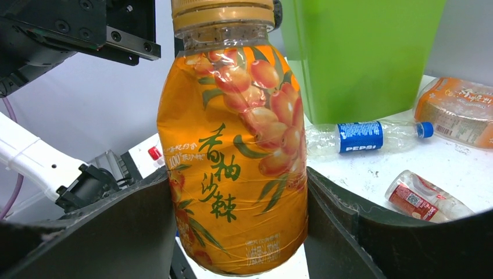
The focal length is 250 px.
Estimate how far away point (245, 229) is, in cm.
9.0
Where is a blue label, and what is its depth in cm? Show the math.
Pixel: (360, 133)
Opposite edges: (340, 138), (382, 134)
Apparent size = √((382 − 340)² + (138 − 134)²) = 42 px
Physical size ≈ 7.6 cm
Distance = focal length × physical size / apparent size = 250 × 7.6 / 42 = 45.2 cm
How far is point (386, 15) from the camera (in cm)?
40.9
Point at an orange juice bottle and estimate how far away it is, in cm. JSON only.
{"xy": [231, 125], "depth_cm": 8.5}
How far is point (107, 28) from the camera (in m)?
0.139
